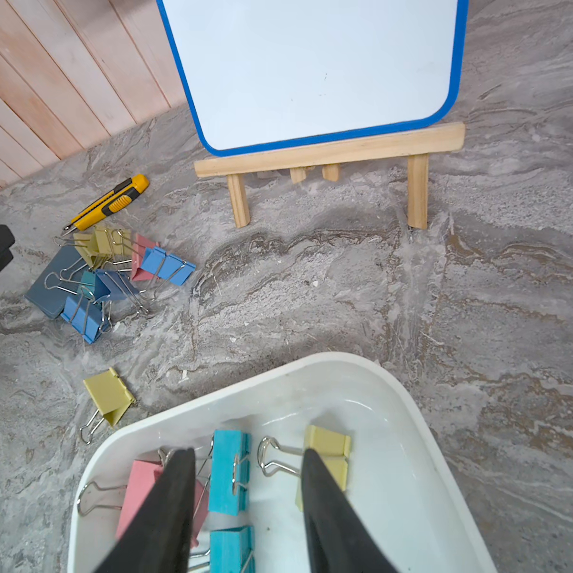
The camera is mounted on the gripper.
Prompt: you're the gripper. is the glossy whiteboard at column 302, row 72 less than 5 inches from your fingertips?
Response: Nope

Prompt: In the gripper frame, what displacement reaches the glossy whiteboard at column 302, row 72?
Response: 1.6 inches to the right; 4.4 inches up; 9.0 inches forward

